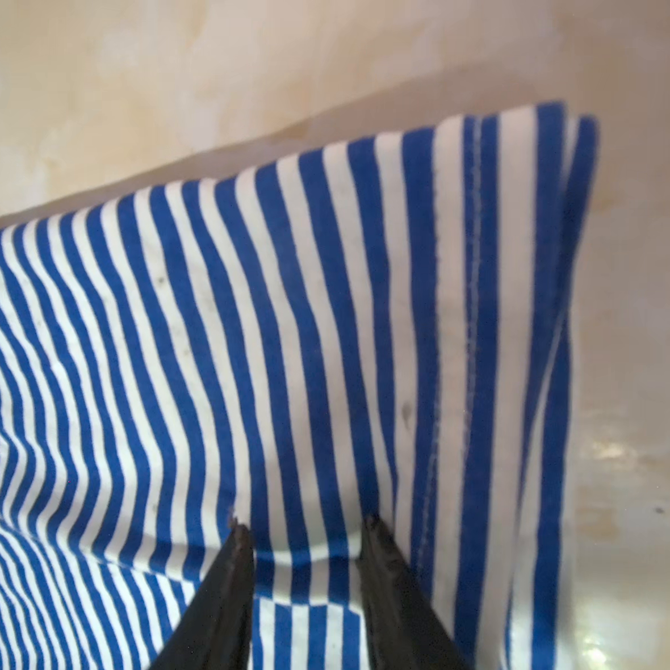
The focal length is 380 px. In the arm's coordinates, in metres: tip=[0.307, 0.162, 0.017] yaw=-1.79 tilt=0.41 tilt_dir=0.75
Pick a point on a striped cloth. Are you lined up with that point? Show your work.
Striped cloth: at (280, 346)
Where the gripper would land: (315, 541)
Offset right in the picture ≈ -0.010 m
Offset up in the picture ≈ 0.047 m
Picture right, in the arm's axes = (cos(yaw), sin(yaw)) = (cos(-1.79), sin(-1.79)) = (-0.217, -0.976)
Picture up, in the arm's axes = (-sin(yaw), cos(yaw)) = (0.976, -0.217)
Move = offset right × picture right + offset up × picture up = -0.010 × (-0.217, -0.976) + 0.047 × (0.976, -0.217) = (0.048, 0.000) m
New position = tip + move = (0.307, 0.162) + (0.048, 0.000) = (0.355, 0.162) m
Distance to move = √(0.048² + 0.000²) = 0.048 m
Lined up (within 0.02 m)? 0.048 ≥ 0.02, so no
